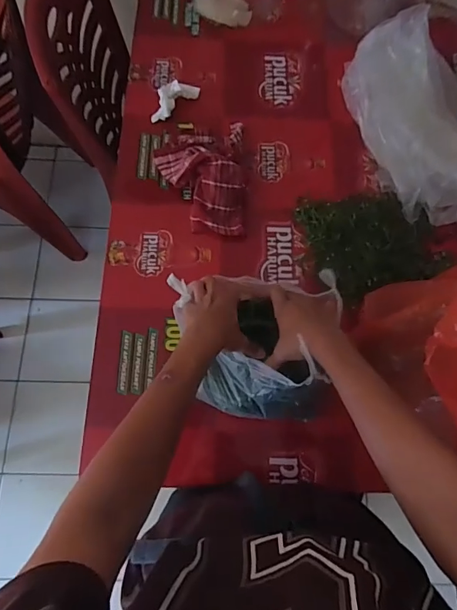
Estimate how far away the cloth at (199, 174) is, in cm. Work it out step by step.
Edge pixels: (239, 124), (239, 236)
True size ≈ 22.2 cm
Apparent size = 236 − 124 = 112 px
Focal length ≈ 430 px
Distance = focal length × true size / apparent size = 430 × 22.2 / 112 = 85.2 cm
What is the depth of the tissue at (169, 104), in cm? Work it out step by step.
Edge pixels: (150, 120), (199, 87)
True size ≈ 12.6 cm
Apparent size = √((199 − 150)² + (120 − 87)²) = 59 px
Distance = focal length × true size / apparent size = 430 × 12.6 / 59 = 91.8 cm
